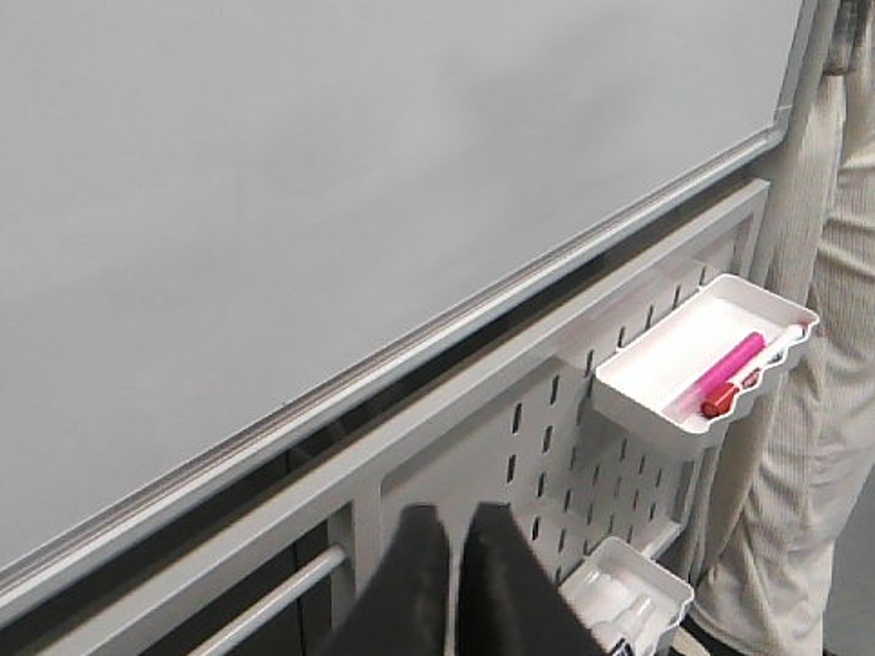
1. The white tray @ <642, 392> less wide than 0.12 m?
yes
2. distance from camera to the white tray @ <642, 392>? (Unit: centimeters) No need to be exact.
62 cm
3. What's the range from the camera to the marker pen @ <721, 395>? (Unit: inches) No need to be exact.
25 in
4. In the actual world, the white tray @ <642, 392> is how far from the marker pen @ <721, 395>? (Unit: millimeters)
56 mm
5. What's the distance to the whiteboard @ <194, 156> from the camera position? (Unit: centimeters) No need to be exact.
28 cm
